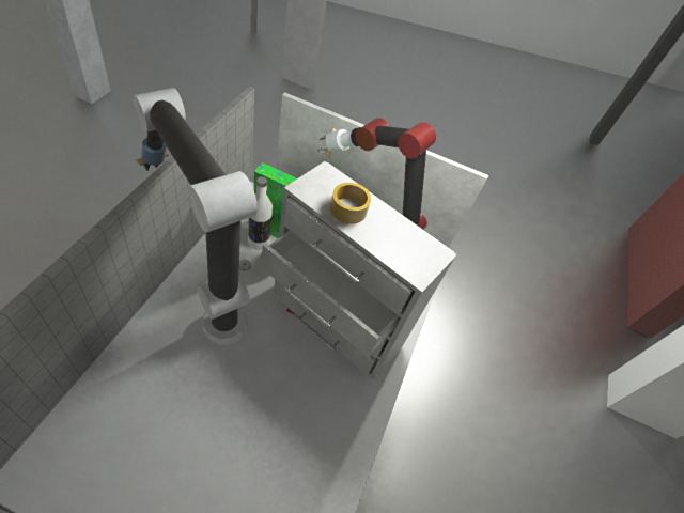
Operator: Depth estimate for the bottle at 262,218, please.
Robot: The depth is 5.0ft.
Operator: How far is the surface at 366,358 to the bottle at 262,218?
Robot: 1.8ft
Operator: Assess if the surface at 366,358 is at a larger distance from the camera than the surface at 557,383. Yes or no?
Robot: no
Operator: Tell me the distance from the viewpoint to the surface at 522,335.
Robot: I'd say 7.8ft.
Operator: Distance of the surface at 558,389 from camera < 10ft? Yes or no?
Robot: yes
